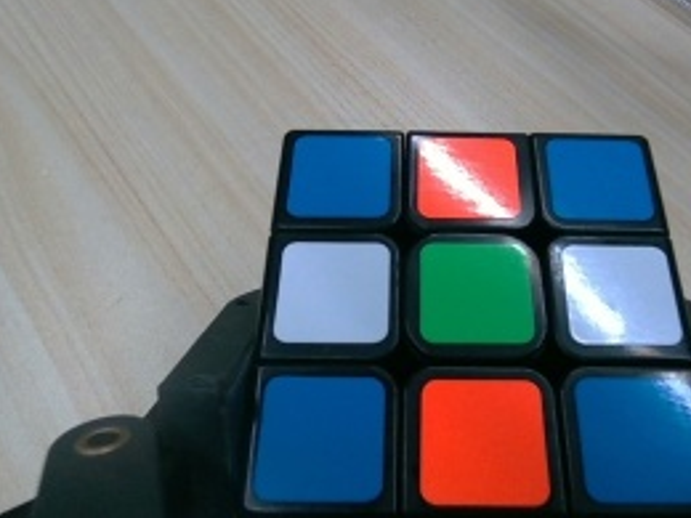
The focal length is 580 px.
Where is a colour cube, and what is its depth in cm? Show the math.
Pixel: (474, 386)
Opposite edges: (258, 334), (688, 339)
Size in the image = √((688 - 258)² + (339 - 334)²) = 430 px
Real size ≈ 5.7 cm
Depth = focal length × real size / size in the image = 580 × 5.7 / 430 = 7.7 cm
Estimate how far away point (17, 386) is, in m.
0.126
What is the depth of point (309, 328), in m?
0.077
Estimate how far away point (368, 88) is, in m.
0.170
